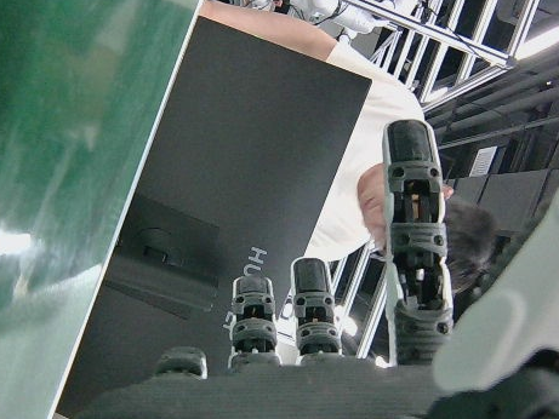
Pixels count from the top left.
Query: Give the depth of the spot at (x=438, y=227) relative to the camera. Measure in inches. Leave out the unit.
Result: 7
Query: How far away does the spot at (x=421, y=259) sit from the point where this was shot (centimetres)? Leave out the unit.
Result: 17
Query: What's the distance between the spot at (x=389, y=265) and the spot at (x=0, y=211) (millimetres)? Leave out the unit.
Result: 108
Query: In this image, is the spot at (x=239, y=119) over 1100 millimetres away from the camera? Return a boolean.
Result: False
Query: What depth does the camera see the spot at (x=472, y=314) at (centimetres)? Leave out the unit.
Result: 8
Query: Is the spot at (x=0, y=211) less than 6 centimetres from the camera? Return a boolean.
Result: False
